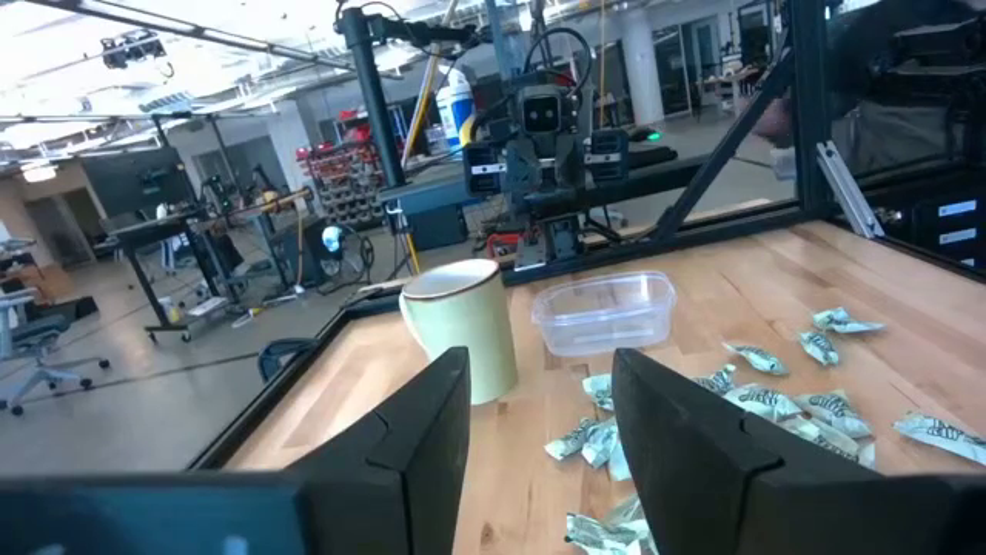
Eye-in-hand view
Please say if the pale cream mug is on the left or right of the tool.
left
Along the direction of approach, how far does the pale cream mug lie ahead of the tips in centimeters? Number only.
25.7
